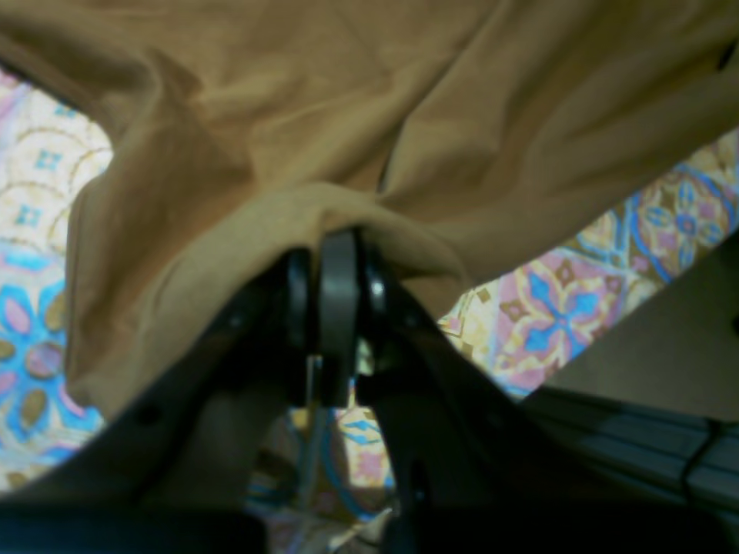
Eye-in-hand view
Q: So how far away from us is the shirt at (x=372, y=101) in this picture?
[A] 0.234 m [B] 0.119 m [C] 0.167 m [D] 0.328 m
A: [A]
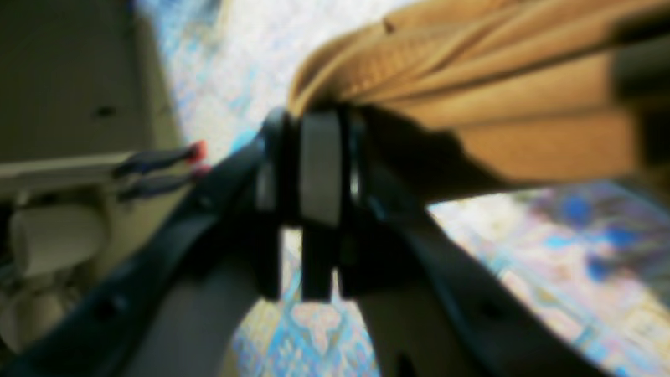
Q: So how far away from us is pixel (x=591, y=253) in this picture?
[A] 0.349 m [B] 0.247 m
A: [A]
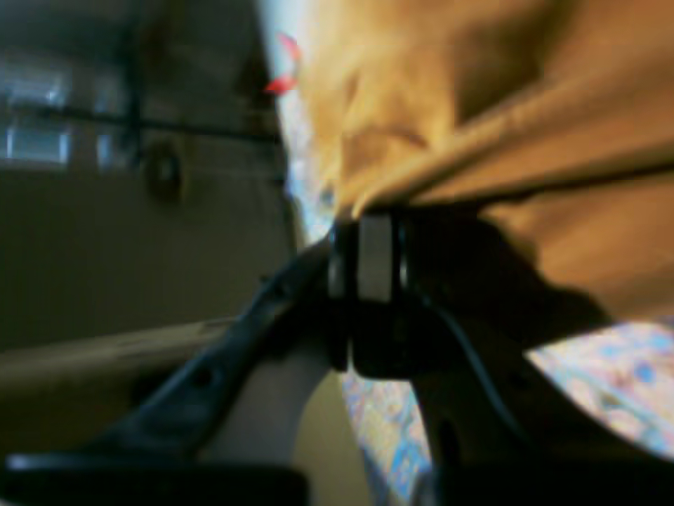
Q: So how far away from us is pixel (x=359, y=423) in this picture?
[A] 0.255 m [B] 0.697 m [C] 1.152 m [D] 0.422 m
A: [B]
